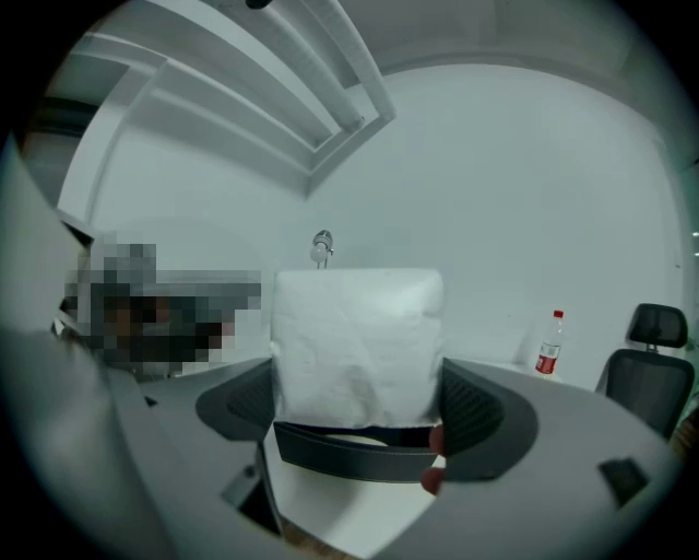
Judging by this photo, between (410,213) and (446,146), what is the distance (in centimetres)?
36.6

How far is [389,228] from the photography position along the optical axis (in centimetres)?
66.7

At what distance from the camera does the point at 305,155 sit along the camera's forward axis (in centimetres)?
86.2

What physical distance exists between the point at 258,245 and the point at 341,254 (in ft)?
1.293

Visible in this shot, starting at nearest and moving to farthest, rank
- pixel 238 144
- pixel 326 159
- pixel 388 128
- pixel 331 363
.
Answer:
pixel 331 363, pixel 238 144, pixel 388 128, pixel 326 159

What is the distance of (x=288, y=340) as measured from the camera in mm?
74

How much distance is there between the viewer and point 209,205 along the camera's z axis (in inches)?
19.19

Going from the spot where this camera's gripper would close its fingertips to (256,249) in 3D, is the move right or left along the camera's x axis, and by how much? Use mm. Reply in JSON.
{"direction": "left", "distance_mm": 436}

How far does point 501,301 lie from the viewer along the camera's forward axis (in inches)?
17.97

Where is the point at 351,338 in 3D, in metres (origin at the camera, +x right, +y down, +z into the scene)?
(-0.001, 0.027, 0.070)

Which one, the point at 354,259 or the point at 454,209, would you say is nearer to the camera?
the point at 454,209

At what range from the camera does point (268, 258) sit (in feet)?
2.463

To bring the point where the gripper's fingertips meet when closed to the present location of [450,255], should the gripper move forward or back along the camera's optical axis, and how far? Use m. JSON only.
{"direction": "forward", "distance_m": 0.444}

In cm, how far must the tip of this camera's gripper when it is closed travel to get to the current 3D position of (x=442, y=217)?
64.5

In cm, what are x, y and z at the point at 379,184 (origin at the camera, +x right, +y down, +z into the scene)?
(12.5, -43.1, 69.3)

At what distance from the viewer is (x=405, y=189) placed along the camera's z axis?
0.634m

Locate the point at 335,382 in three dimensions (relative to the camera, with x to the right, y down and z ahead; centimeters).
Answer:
(-0.7, 4.5, 6.4)

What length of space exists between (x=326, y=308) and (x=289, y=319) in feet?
0.063

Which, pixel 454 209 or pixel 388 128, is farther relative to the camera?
pixel 388 128

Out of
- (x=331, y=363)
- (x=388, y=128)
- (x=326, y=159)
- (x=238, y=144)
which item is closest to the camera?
(x=331, y=363)

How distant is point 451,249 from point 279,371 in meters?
0.641

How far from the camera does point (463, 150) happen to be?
1.673 ft

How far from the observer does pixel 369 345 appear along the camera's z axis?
0.224ft

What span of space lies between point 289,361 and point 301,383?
0.012 metres

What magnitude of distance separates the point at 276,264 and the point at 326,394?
83.2cm

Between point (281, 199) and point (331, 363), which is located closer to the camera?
point (331, 363)

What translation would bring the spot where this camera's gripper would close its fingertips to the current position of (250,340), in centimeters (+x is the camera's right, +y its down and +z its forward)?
(-36.7, 17.8, 42.3)
